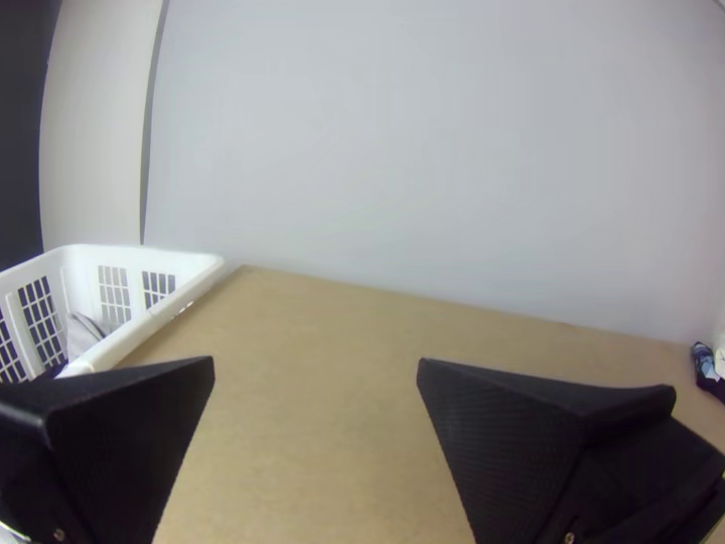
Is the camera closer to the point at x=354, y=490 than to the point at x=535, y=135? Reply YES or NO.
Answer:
YES
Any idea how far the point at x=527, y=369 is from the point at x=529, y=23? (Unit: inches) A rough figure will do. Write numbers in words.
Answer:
twenty-seven inches
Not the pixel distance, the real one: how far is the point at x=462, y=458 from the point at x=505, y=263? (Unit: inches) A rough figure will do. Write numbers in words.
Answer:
twenty-eight inches
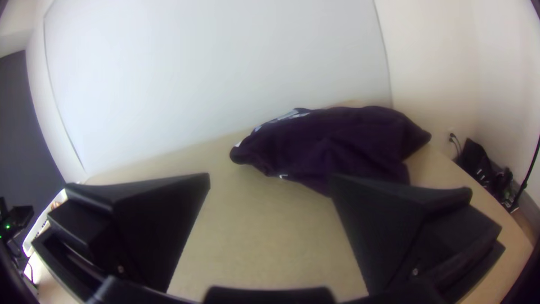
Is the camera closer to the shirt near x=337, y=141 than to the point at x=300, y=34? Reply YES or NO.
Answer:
YES
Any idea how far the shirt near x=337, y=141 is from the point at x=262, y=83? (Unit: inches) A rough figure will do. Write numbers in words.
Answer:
twenty inches
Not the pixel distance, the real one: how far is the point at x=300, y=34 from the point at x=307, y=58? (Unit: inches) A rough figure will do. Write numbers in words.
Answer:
four inches
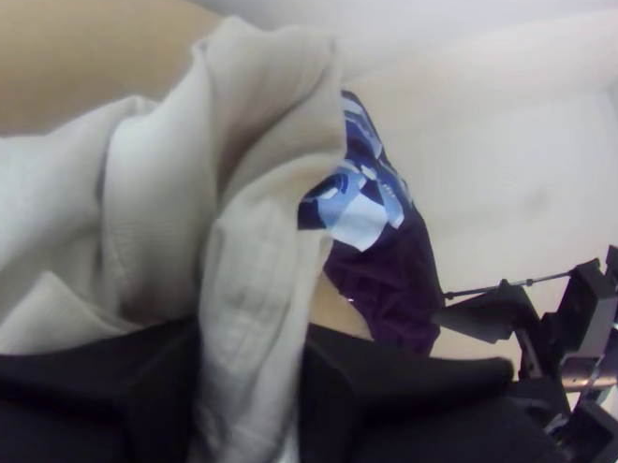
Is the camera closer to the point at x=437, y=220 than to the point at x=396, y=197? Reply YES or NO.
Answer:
NO
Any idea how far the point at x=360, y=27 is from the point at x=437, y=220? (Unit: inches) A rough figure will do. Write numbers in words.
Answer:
twenty-four inches
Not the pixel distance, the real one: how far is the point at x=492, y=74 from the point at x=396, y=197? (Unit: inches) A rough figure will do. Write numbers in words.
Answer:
twenty-eight inches
